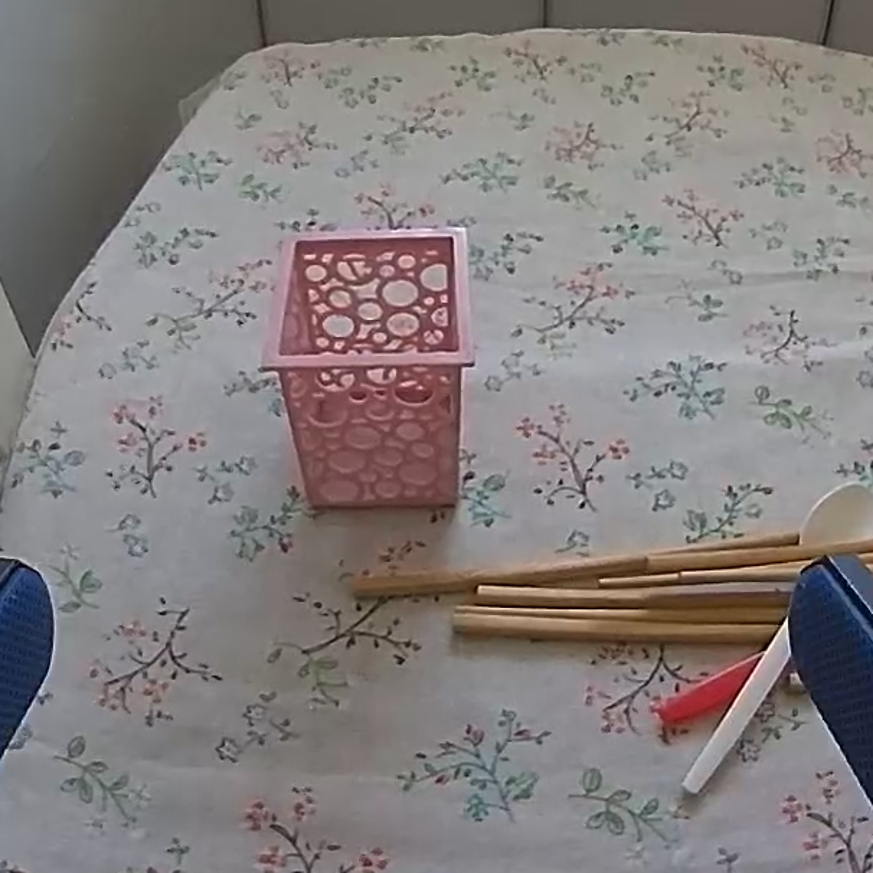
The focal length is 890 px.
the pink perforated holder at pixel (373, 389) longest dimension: 12 cm
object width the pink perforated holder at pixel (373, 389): 7 cm
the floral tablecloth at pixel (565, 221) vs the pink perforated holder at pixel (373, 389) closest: the pink perforated holder
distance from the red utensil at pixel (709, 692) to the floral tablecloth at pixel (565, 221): 32 cm
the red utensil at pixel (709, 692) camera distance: 32 cm
